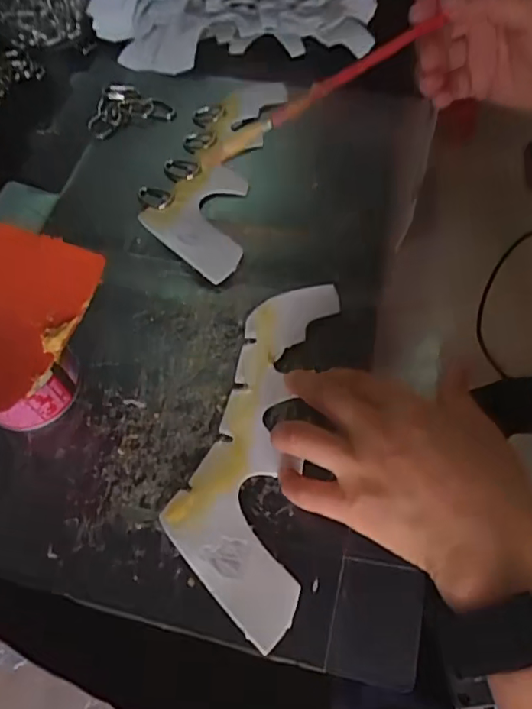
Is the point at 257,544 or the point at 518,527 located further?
the point at 257,544

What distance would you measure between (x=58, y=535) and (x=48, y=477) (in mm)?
37

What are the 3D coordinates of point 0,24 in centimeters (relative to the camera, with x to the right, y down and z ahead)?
(-24.3, -30.2, 51.0)

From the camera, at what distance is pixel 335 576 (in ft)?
0.974

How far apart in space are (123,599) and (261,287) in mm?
212

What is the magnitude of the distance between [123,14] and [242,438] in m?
0.423

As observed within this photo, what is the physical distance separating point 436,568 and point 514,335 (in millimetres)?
517

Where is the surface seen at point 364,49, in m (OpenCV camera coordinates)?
(0.090, -0.279, 0.510)

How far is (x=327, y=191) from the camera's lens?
0.442 m

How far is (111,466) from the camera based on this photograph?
333mm

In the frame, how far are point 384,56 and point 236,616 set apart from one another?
0.311 m

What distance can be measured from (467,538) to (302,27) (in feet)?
1.475

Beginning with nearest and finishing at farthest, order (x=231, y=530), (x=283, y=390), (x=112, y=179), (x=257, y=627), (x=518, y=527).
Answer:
1. (x=518, y=527)
2. (x=257, y=627)
3. (x=231, y=530)
4. (x=283, y=390)
5. (x=112, y=179)

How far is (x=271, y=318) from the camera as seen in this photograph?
36.8 cm

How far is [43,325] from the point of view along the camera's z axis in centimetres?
29.7

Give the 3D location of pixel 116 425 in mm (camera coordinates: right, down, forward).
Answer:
(-93, 44, 346)

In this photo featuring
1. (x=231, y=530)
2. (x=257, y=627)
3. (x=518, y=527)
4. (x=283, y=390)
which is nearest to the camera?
(x=518, y=527)

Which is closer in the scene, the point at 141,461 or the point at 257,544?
the point at 257,544

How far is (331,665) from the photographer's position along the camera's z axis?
0.273m

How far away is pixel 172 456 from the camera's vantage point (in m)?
0.334

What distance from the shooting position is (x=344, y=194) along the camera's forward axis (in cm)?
45.0

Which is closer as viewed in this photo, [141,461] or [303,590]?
[303,590]

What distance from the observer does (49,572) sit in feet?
0.989
